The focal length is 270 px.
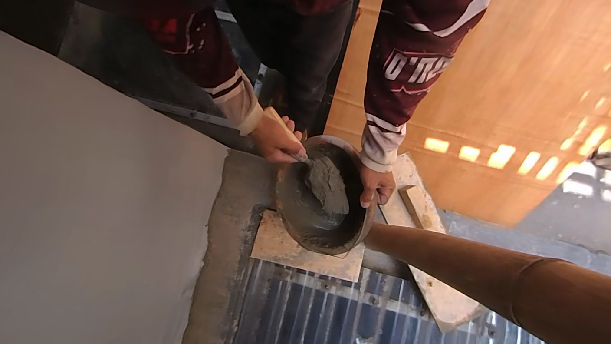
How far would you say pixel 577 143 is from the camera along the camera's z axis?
95.3 cm

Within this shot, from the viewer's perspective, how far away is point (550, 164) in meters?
1.019

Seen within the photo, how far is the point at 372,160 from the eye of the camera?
50.1cm

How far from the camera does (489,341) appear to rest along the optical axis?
2.600 feet

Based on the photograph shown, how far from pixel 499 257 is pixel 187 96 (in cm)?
131.3

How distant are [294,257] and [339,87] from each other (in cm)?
60.7

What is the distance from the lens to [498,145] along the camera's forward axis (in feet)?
3.271

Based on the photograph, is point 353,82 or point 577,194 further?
point 577,194

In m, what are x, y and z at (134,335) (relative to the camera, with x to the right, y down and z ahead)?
(-0.370, 0.353, 0.579)

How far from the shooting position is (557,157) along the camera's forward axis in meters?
0.999

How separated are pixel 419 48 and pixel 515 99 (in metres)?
0.738

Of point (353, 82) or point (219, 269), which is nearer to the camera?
point (219, 269)

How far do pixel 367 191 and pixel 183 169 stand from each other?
0.381m

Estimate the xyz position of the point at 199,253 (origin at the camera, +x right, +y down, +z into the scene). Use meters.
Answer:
(-0.287, 0.220, 0.722)

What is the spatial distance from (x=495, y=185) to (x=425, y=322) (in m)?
0.659

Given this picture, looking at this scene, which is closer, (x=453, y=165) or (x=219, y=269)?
(x=219, y=269)

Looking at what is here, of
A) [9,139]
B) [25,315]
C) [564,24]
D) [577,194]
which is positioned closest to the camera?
[9,139]

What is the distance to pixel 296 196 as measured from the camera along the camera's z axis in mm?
675

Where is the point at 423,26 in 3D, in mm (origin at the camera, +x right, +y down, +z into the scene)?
(152, -188, 344)

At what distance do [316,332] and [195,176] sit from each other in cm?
58.3

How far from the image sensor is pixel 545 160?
1.012 metres

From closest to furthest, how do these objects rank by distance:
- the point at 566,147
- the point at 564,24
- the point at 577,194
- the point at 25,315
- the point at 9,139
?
the point at 9,139, the point at 25,315, the point at 564,24, the point at 566,147, the point at 577,194

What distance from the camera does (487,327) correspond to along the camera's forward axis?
2.609ft
